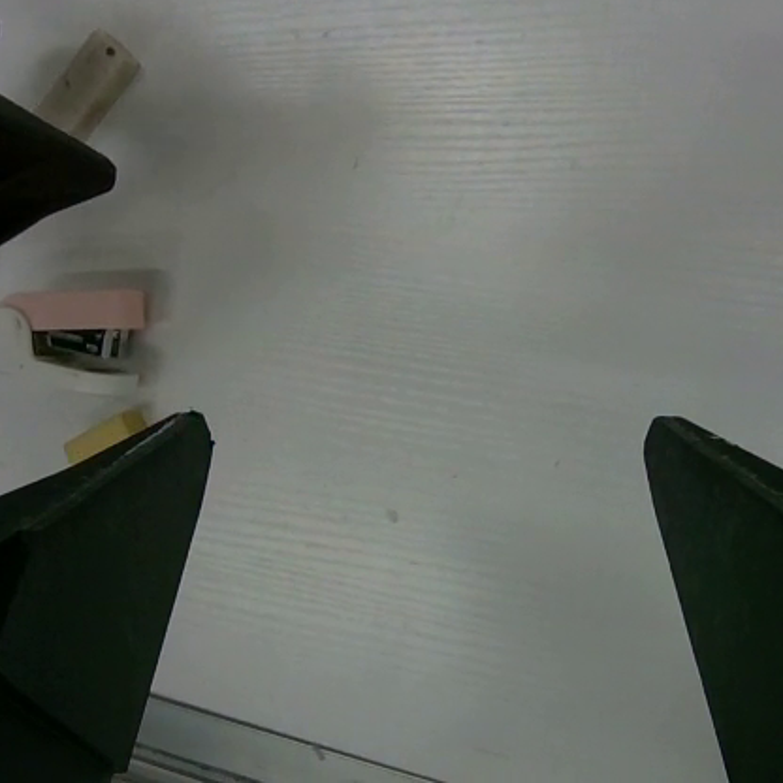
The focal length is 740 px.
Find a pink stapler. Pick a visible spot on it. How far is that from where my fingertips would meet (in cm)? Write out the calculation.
Where the fingertips would meet: at (422, 432), depth ≈ 14.9 cm
Pink stapler: at (66, 339), depth ≈ 29.1 cm
Forward = object depth - fingertip depth = 29.1 - 14.9 = 14.2 cm
Right of the fingertips ≈ -14.0 cm
Down from the fingertips ≈ -1.6 cm
Distance = sqrt(forward^2 + right^2 + down^2) = sqrt(14.2^2 + (-14.0)^2 + (-1.6)^2) = 20.0 cm
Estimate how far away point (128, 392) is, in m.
0.292
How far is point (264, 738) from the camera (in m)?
0.285
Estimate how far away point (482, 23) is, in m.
0.261
